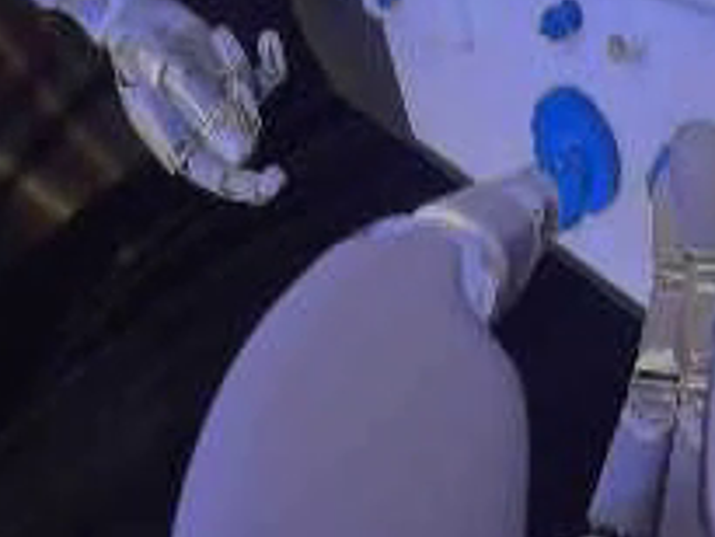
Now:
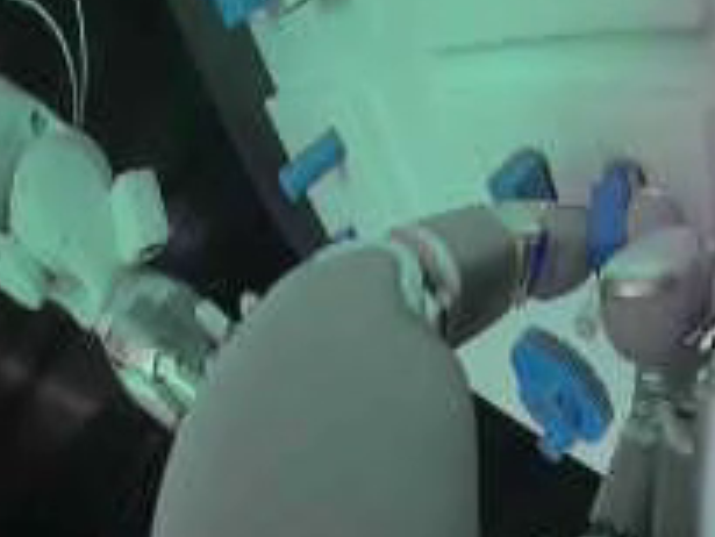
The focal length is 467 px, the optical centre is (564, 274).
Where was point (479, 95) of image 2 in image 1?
out of view
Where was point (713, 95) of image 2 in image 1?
out of view
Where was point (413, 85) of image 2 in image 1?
out of view
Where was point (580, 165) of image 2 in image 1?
out of view
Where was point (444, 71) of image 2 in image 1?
out of view
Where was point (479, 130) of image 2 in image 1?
out of view
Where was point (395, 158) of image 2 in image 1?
out of view
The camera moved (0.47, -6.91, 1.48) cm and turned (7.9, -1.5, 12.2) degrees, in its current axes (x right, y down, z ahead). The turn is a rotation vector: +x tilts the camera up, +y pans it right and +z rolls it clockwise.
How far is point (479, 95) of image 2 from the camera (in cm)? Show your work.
In image 1: out of view, so can't triangulate
Depth ~ 15.9 cm
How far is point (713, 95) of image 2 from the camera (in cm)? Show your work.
In image 1: out of view, so can't triangulate
Depth ~ 10.9 cm
